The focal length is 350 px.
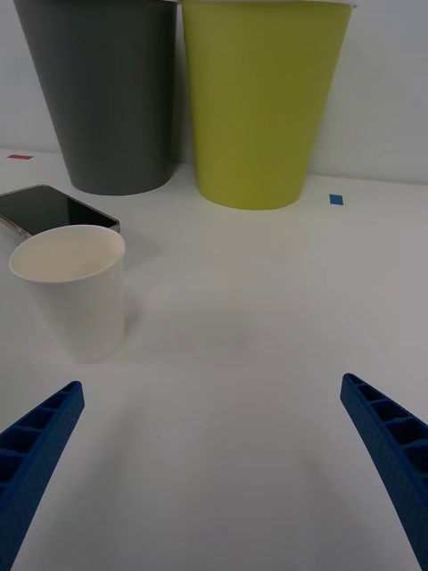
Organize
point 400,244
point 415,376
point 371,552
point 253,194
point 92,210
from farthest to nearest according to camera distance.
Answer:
point 253,194
point 400,244
point 92,210
point 415,376
point 371,552

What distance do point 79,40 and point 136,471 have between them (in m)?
0.43

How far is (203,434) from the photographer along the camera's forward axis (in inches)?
8.62

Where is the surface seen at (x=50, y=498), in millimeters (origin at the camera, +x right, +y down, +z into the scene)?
(-88, 114, 187)

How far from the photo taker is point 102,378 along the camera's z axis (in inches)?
9.85

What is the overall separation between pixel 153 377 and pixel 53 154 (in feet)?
1.87

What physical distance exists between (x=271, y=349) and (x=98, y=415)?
0.14 meters

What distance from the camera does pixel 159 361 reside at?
264mm

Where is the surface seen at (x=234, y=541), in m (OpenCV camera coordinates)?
(0.011, 0.128, 0.173)

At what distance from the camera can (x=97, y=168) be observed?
1.577 feet

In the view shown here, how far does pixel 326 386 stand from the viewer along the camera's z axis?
250 millimetres

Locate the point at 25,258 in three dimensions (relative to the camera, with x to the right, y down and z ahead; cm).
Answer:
(-12.6, -1.9, 23.3)

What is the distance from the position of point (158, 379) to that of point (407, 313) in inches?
9.07

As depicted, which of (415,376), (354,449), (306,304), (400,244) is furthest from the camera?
(400,244)

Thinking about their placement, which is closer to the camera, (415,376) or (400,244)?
(415,376)

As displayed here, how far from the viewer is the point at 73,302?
21.5 cm

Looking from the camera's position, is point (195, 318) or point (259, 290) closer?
point (195, 318)

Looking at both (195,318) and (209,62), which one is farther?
(209,62)

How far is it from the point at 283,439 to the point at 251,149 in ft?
1.11

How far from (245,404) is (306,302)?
126 mm

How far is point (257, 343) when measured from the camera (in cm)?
28.2

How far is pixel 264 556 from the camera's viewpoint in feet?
0.55

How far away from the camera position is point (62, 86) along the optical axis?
0.42 metres
